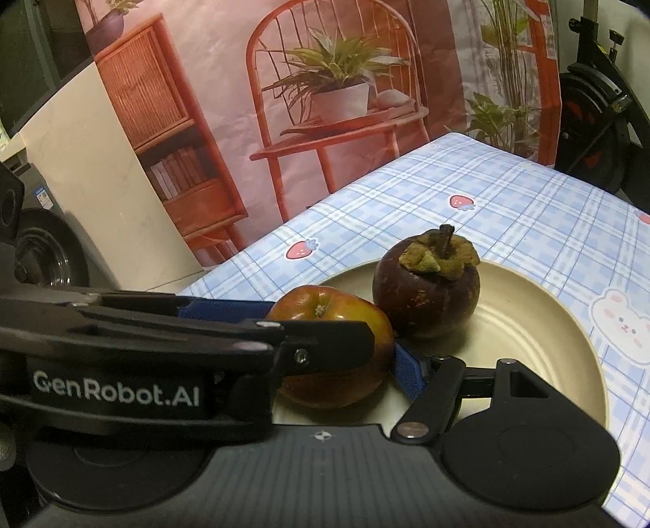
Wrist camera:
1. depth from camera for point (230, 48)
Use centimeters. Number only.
51.0
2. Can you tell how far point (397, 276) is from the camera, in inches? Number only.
5.7
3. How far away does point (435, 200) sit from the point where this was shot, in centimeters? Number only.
27.8
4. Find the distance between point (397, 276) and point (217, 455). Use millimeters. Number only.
115
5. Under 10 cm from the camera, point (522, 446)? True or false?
True
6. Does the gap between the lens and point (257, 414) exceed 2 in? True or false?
True
